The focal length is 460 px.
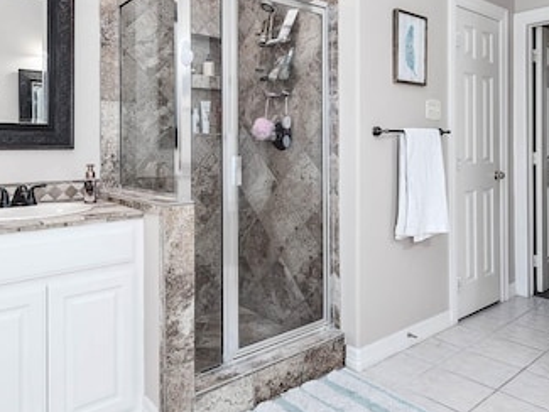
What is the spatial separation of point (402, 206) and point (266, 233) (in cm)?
77

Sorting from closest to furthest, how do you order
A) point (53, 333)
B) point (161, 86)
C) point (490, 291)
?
1. point (53, 333)
2. point (161, 86)
3. point (490, 291)

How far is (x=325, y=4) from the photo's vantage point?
2.36 metres

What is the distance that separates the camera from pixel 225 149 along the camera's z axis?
2188mm

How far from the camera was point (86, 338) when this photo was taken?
1776mm

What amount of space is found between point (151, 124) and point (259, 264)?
2.97ft

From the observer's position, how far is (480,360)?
2630 mm

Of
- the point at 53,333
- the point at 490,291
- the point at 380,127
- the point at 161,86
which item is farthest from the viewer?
the point at 490,291

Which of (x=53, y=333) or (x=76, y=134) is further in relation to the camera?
(x=76, y=134)

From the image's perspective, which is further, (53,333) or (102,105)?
(102,105)

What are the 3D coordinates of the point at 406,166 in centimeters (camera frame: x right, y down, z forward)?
(72, -23, 254)

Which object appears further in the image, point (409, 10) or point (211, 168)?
point (409, 10)

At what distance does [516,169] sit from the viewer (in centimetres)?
352

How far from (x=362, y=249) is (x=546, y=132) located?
2190mm

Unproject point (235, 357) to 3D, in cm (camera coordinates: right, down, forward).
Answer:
(-18, 68, 224)

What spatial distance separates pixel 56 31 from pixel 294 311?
1.86 metres

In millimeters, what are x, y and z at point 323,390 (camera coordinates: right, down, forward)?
(225, 848, 2294)

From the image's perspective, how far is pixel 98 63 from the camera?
2199 mm

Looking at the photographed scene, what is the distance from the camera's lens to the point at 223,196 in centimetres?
222

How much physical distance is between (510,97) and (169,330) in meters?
2.99

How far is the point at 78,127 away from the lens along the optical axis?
2178 mm

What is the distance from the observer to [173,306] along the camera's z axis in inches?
71.4

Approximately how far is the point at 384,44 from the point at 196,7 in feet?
3.44
